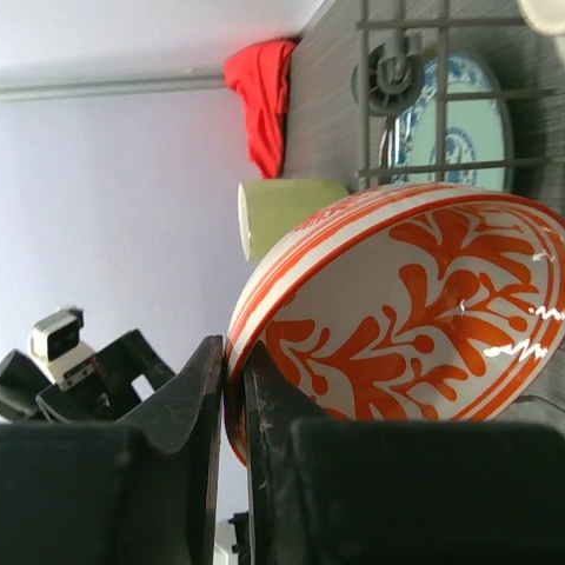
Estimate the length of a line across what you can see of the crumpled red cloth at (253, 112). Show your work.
True size ≈ 17.4 cm
Edge pixels: (249, 155), (262, 43)
Apparent size = √((262 - 249)² + (155 - 43)²) = 113 px
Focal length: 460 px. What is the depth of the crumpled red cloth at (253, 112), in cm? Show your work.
Depth = focal length × true size / apparent size = 460 × 17.4 / 113 = 70.8 cm
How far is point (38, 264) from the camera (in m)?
0.90
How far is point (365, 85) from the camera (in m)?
0.20
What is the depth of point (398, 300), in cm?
16.2
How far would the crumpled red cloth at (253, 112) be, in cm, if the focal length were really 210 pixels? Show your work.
Depth = focal length × true size / apparent size = 210 × 17.4 / 113 = 32.3 cm
